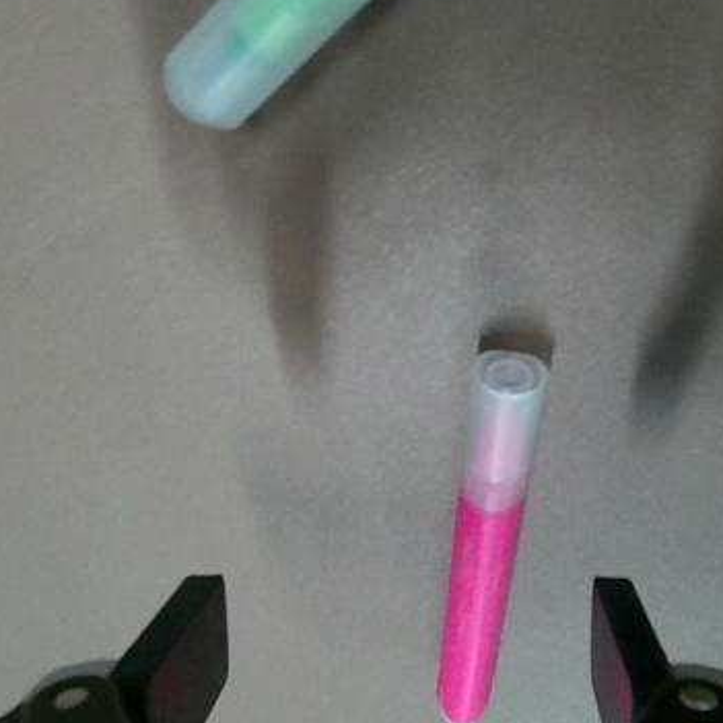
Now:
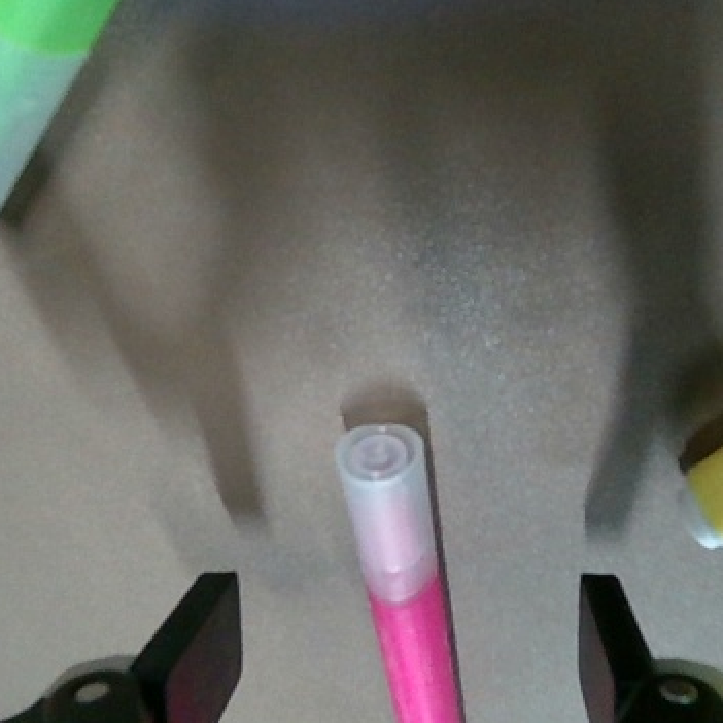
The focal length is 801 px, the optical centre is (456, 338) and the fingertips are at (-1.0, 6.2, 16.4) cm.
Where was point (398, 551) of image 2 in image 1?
[503, 463]
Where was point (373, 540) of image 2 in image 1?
[485, 448]
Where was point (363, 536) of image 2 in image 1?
[476, 442]
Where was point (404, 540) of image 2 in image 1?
[512, 455]
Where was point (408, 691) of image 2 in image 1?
[470, 604]
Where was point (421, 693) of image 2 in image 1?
[479, 607]
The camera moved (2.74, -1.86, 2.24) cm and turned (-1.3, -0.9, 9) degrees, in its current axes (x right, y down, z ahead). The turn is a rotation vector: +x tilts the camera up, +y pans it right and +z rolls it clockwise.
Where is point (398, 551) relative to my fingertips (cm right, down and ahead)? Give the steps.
Same point in image 1: (503, 463)
Lens distortion: small
Corrected for the turn = (503, 463) rotated by (1.3, 0.9, -9) degrees = (533, 435)
Shift in x = 533 - 398 = 135 px
Pixels from centre = 533 - 456 = 77 px
Depth = (focal length * move right - pixels from centre * move ahead) / shift = (801 * 2.74 - 77 * 2.24) / 135 = (2194.74 - 172.48) / 135 = 2022.26 / 135 = 15.0 cm
Right of the camera = (x - centre x) * depth / focal length = (398 - 456) * 15.0 / 801 = -1.1 cm
Down from the camera = (y - centre y) * depth / focal length = (551 - 338) * 15.0 / 801 = 4.0 cm
From the fingertips = (right, down, depth) - fingertips = (-1.1, 4.0, 15.0) - (-1.0, 6.2, 16.4) = (-0.1, -2.2, -1.4) cm
Would the fingertips close on that exact spot? no
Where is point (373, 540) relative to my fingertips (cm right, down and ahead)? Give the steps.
Same point in image 1: (485, 448)
Lens distortion: small
Corrected for the turn = (485, 448) rotated by (1.3, 0.9, -9) degrees = (513, 423)
Shift in x = 513 - 373 = 140 px
Pixels from centre = 513 - 456 = 57 px
Depth = (focal length * move right - pixels from centre * move ahead) / shift = (801 * 2.74 - 57 * 2.24) / 140 = (2194.74 - 127.68) / 140 = 2067.06 / 140 = 14.8 cm
Right of the camera = (x - centre x) * depth / focal length = (373 - 456) * 14.8 / 801 = -1.5 cm
Down from the camera = (y - centre y) * depth / focal length = (540 - 338) * 14.8 / 801 = 3.7 cm
From the fingertips = (right, down, depth) - fingertips = (-1.5, 3.7, 14.8) - (-1.0, 6.2, 16.4) = (-0.5, -2.5, -1.6) cm
Would the fingertips close on that exact spot? no
